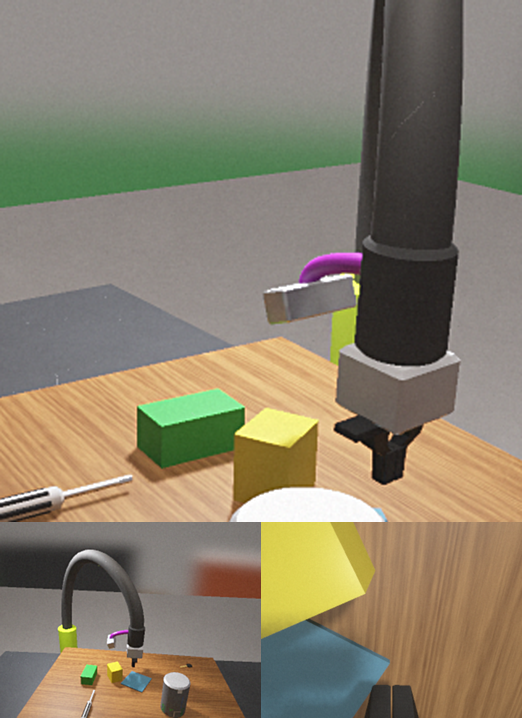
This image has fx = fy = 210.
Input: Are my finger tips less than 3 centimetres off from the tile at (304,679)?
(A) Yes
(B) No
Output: (B) No
